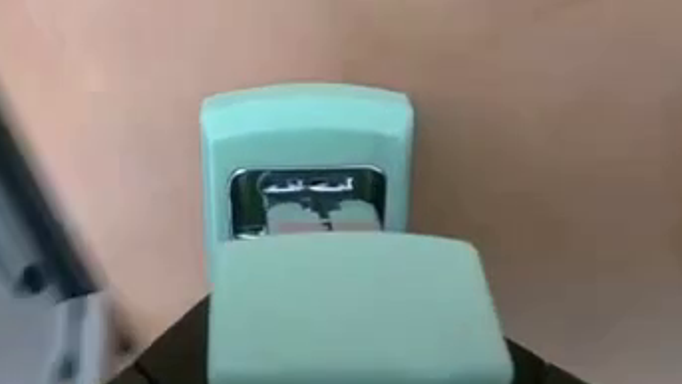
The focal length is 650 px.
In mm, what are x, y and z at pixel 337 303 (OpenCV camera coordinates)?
(-1, 11, 66)

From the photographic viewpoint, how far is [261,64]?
11.6cm

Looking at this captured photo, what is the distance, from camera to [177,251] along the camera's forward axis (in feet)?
0.465

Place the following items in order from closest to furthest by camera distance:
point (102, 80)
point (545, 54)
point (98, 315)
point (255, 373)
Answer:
point (255, 373), point (545, 54), point (102, 80), point (98, 315)

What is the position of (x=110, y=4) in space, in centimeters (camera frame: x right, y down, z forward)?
(-4.6, -3.7, 12.3)

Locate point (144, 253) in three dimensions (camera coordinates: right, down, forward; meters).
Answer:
(-0.046, 0.014, 0.146)

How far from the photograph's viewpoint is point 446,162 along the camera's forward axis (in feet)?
0.365

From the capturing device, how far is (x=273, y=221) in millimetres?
99

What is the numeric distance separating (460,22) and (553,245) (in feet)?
0.128

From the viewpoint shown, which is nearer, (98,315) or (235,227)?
(235,227)

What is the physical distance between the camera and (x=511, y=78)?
0.102 metres

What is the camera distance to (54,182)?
148 mm

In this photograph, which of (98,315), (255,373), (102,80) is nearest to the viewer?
(255,373)

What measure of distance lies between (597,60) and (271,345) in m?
0.064

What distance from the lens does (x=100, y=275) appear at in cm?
15.5

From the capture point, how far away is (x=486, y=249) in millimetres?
115

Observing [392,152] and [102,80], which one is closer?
[392,152]

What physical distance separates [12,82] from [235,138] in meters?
0.074

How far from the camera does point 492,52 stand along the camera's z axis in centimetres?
10.1

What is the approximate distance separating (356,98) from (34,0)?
0.076 meters

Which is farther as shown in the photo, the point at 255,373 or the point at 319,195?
the point at 319,195

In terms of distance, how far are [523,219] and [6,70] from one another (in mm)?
114
